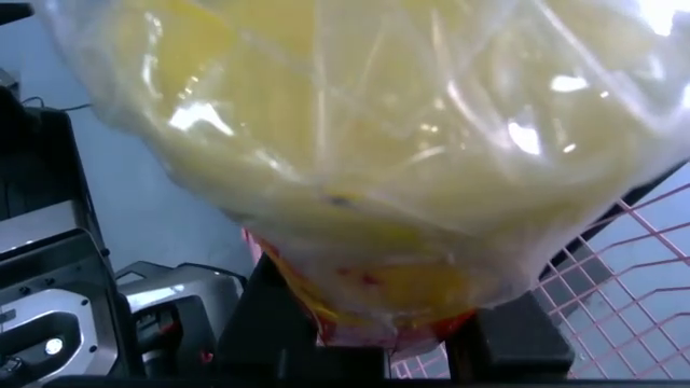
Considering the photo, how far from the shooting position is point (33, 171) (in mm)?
467

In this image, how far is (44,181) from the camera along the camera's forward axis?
1.517ft

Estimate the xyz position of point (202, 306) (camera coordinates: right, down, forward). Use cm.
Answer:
(-28.2, 22.7, 69.6)

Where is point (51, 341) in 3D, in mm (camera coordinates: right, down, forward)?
(-328, 166, 389)

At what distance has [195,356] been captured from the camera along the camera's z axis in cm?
66.7

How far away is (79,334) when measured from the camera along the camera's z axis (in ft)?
1.273

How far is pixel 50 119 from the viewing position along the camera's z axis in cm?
51.5

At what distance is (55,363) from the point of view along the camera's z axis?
37.6cm

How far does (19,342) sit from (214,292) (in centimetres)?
34.0

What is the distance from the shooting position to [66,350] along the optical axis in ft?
1.260

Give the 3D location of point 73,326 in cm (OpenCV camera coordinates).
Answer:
(-30.6, 15.1, 39.4)

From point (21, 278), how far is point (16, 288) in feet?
0.044

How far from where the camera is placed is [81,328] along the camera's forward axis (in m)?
0.390

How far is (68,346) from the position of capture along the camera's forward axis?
0.387 metres
